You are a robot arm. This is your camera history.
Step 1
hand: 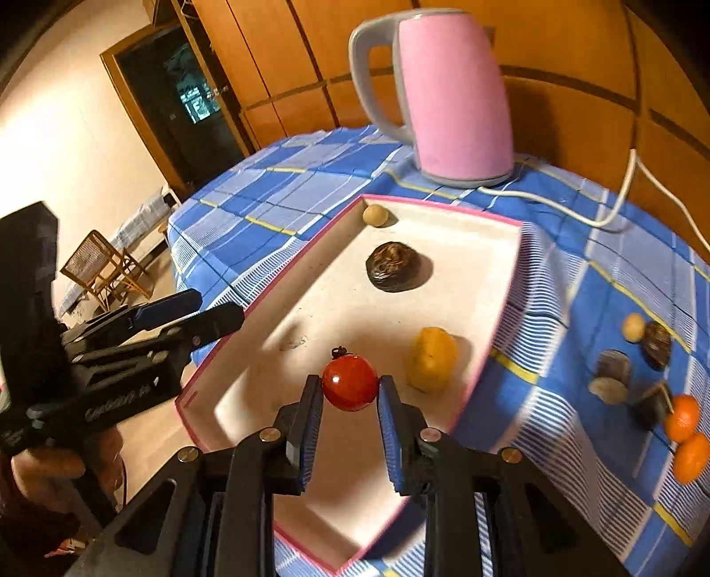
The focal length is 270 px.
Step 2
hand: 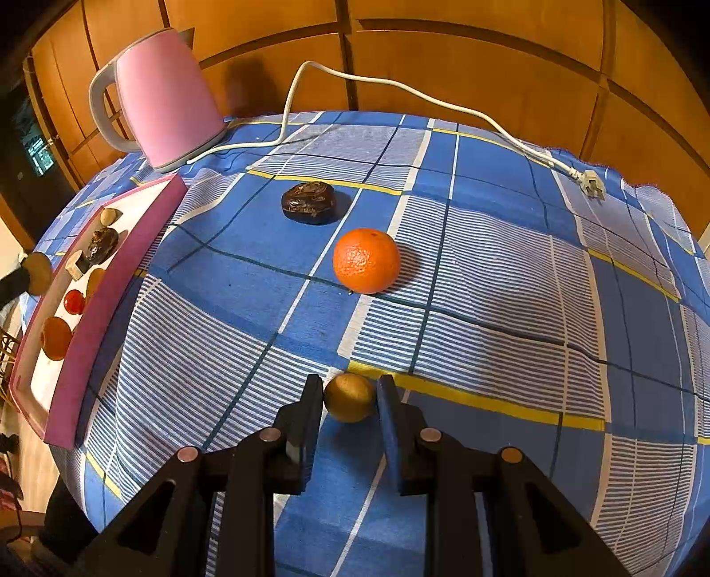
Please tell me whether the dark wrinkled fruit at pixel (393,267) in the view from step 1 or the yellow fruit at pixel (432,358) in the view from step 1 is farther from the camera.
The dark wrinkled fruit.
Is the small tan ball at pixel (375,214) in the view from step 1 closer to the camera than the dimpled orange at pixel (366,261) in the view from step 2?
No.
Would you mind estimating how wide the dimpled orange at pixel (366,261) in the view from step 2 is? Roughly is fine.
38 mm.
